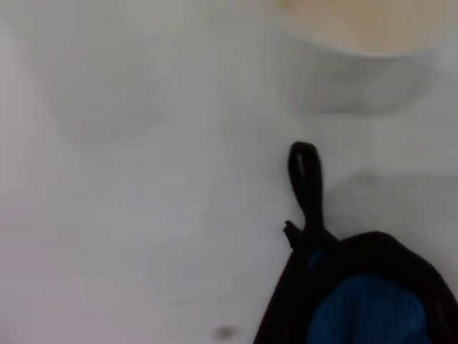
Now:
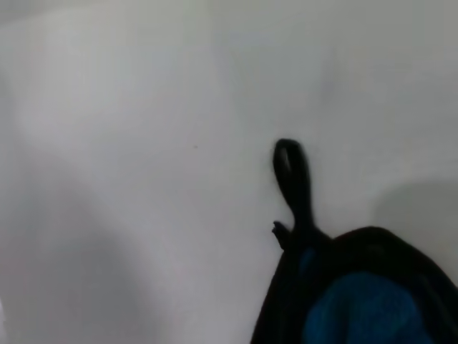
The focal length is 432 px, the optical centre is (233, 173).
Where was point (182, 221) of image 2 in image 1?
[0, 284]
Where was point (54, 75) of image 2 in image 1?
out of view
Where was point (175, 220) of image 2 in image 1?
out of view
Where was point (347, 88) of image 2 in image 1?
[157, 143]
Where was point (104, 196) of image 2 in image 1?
out of view
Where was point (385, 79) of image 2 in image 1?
[190, 133]
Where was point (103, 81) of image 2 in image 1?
out of view
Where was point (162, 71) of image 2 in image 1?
out of view
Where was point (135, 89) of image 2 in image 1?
out of view
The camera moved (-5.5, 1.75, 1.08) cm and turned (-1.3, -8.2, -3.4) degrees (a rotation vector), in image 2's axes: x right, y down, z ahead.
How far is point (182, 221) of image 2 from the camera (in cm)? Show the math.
In image 1: (0, 284)
Lens distortion: small
Corrected for the turn = (0, 284) rotated by (1.3, 8.2, 3.4) degrees = (70, 256)
Disparity in x = 70 - 182 = -112 px
Pixels from centre = 70 - 233 = -163 px
Depth = (focal length * move right - pixels from centre * move ahead) / disparity = (432 * (-5.5) - (-163) * 1.08) / (-112) = (-2376 - (-176.04)) / (-112) = -2199.96 / (-112) = 19.6 cm
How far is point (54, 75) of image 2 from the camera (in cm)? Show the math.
In image 1: out of view, so can't triangulate
Depth by eye ~ 21.0 cm
